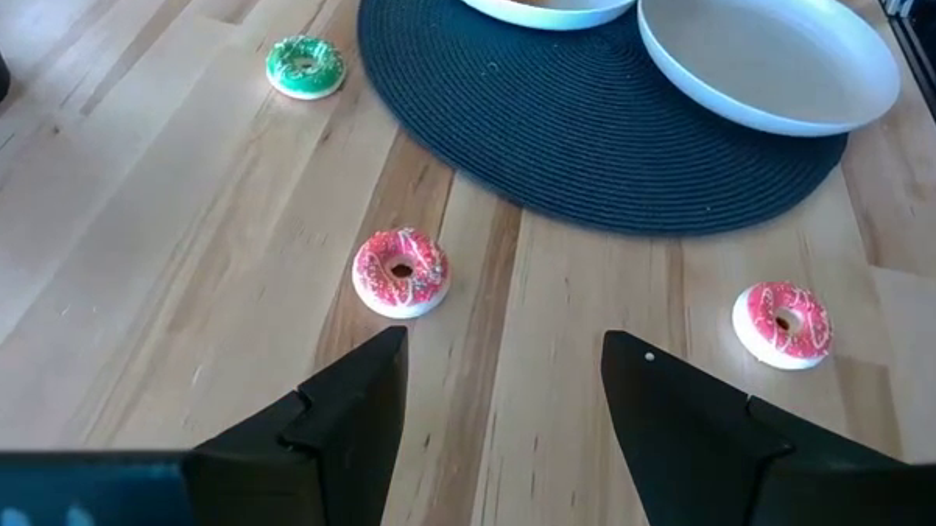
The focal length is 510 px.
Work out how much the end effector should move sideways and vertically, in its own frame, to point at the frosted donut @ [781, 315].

Right by 155 mm, down by 59 mm.

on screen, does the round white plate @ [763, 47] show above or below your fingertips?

Above.

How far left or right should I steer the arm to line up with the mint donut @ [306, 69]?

Left by 117 mm.

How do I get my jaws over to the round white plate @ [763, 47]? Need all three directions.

Right by 233 mm, up by 86 mm, forward by 359 mm.

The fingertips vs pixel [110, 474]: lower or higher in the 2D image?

Higher.

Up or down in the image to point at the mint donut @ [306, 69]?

Up.

